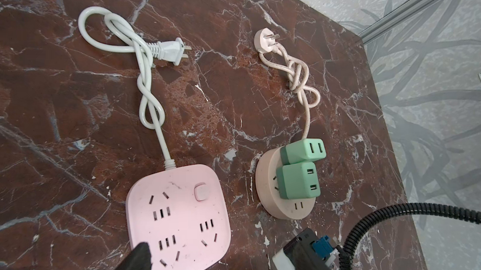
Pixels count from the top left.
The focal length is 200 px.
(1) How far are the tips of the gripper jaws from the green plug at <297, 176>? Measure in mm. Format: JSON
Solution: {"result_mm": 179}
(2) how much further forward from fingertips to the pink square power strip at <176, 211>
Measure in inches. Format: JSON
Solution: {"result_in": 3.4}
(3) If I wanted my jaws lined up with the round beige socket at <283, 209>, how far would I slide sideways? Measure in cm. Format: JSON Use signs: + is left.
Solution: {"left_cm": -8.3}
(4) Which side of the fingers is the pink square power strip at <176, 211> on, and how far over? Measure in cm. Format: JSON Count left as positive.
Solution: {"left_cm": 4.5}
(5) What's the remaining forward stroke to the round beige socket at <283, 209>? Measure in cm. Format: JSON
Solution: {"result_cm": 14.0}
